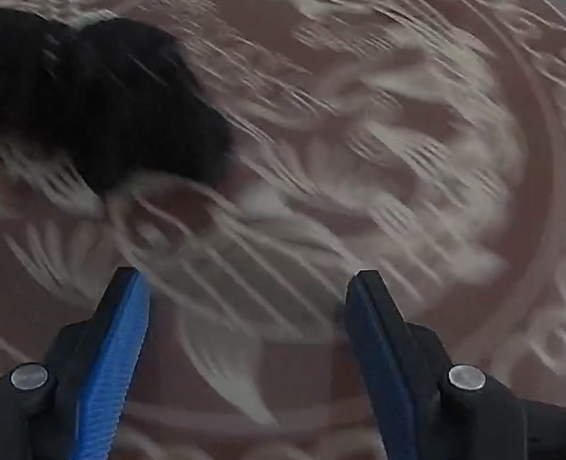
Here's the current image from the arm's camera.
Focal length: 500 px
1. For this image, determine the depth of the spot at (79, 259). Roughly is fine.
137 mm.
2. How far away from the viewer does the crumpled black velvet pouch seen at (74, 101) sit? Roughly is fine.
129 mm.
